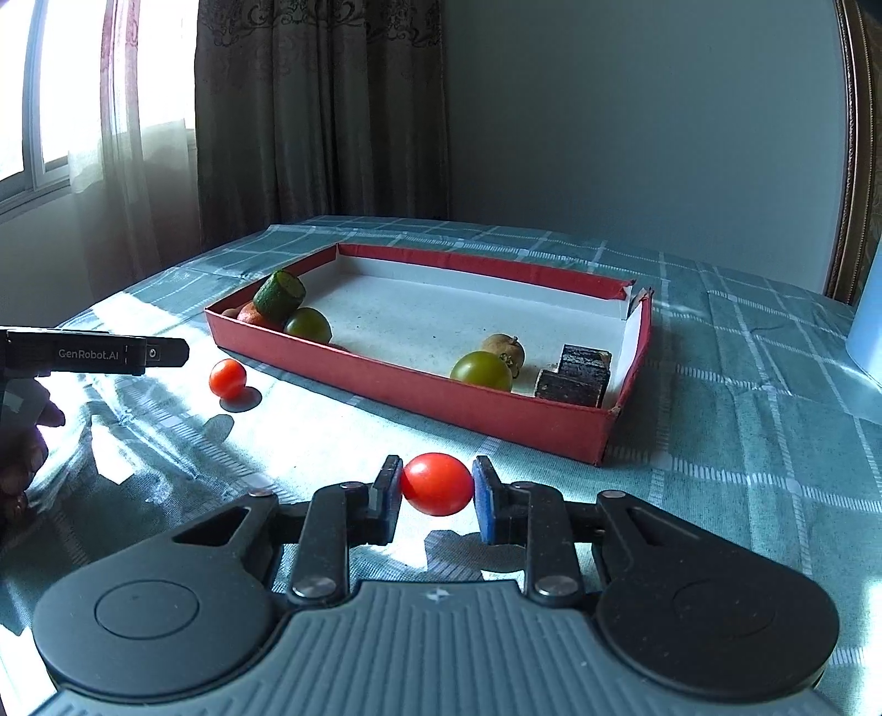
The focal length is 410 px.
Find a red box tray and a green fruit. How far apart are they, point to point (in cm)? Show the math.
Red box tray: pixel (571, 431), depth ≈ 19.4 cm
Green fruit: pixel (485, 369), depth ≈ 22.6 cm
Gap in the image plane ≈ 5.0 cm
Depth gap = 22.6 - 19.4 = 3.2 cm
Total distance = √(gap in the image plane² + depth gap²) = √(5.0² + 3.2²) = 5.9 cm
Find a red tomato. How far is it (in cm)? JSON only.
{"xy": [436, 483], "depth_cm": 11.6}
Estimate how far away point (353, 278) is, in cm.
43.7
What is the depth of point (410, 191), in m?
1.264
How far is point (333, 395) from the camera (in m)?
0.260
